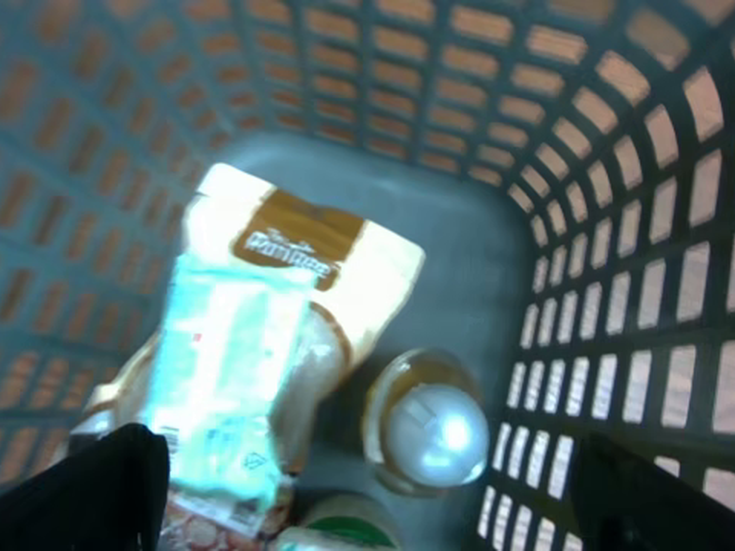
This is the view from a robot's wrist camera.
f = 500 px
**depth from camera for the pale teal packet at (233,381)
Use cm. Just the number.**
25.9

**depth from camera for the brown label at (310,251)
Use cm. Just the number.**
30.5

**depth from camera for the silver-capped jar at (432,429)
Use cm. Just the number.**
15.2

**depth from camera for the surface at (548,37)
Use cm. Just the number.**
21.3

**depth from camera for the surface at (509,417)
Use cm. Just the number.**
28.8

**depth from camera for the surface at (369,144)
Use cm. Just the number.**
32.8

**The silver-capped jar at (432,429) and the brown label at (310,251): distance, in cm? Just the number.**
17.4

